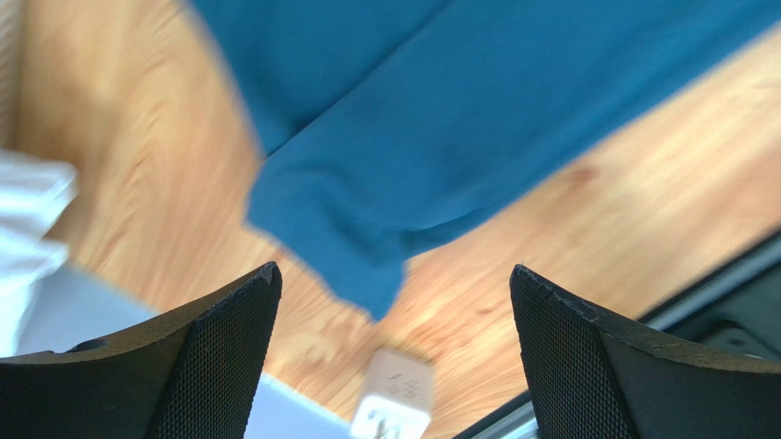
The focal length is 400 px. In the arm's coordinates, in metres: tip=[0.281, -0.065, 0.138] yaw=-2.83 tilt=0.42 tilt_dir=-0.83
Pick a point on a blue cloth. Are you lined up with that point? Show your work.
Blue cloth: at (427, 101)
Where the gripper would land: (432, 160)
Offset right in the picture ≈ -0.004 m
Offset up in the picture ≈ 0.038 m
Picture right, in the arm's axes = (cos(yaw), sin(yaw)) = (cos(-2.83), sin(-2.83)) = (-0.952, -0.307)
Picture up, in the arm's axes = (-sin(yaw), cos(yaw)) = (0.307, -0.952)
Move = offset right × picture right + offset up × picture up = -0.004 × (-0.952, -0.307) + 0.038 × (0.307, -0.952) = (0.015, -0.035) m
Target = tip + move = (0.281, -0.065) + (0.015, -0.035) = (0.296, -0.100) m
Length of the move = √(0.015² + (-0.035)²) = 0.038 m
Lined up (within 0.02 m)? 0.038 ≥ 0.02, so no
